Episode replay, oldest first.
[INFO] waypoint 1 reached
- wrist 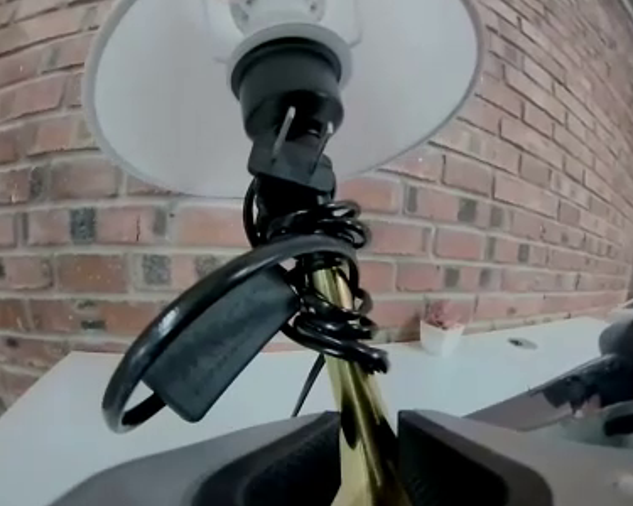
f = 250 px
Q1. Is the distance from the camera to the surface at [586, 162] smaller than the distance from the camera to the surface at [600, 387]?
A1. No

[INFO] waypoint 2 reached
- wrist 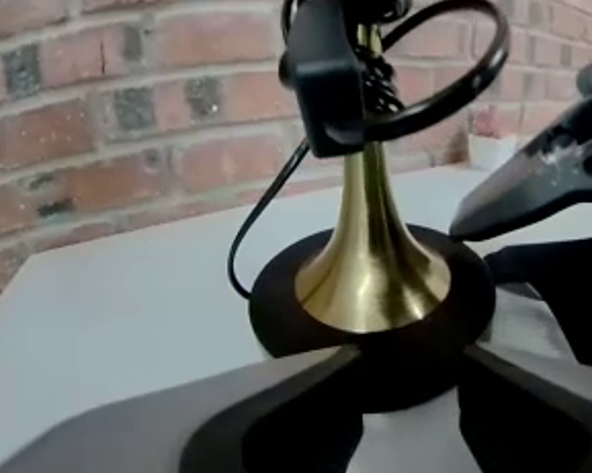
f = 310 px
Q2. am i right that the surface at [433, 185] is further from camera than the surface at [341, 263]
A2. Yes

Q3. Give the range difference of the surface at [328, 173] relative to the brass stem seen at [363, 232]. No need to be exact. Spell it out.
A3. Twenty-one centimetres

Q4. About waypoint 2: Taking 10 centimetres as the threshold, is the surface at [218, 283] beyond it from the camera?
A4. Yes

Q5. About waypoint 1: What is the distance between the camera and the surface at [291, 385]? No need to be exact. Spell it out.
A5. Twenty-seven centimetres

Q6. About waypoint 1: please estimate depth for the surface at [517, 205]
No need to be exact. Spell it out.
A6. Forty-one centimetres

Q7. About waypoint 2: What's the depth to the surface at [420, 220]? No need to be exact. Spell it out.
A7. Twenty-six centimetres

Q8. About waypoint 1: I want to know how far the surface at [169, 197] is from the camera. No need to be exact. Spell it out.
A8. Thirty centimetres

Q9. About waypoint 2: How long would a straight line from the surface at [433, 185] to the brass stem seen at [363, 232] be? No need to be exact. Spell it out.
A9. Twenty-three centimetres

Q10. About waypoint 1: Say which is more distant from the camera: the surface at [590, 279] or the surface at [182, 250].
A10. The surface at [590, 279]

